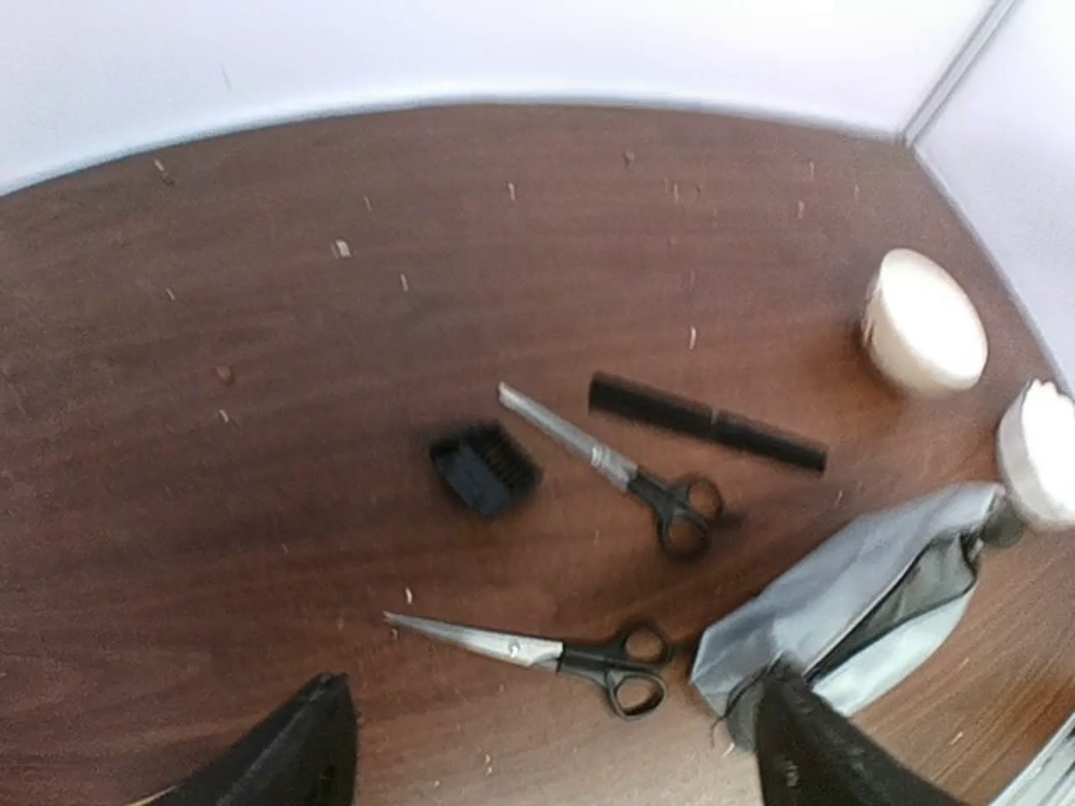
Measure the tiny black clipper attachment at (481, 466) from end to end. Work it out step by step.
True size ≈ 5.1 cm
Endpoints: (455, 433), (514, 506)
Size in pixels = √((514 - 455)² + (506 - 433)²) = 94 px
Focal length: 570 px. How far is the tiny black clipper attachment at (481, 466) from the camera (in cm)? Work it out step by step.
Depth = focal length · true size / size in pixels = 570 · 5.1 / 94 = 30.9 cm
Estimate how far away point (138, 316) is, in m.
0.310
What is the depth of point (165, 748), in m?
0.212
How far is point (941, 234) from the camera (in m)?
0.537
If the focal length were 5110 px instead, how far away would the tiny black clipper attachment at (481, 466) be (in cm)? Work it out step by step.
Depth = focal length · true size / size in pixels = 5110 · 5.1 / 94 = 277.2 cm
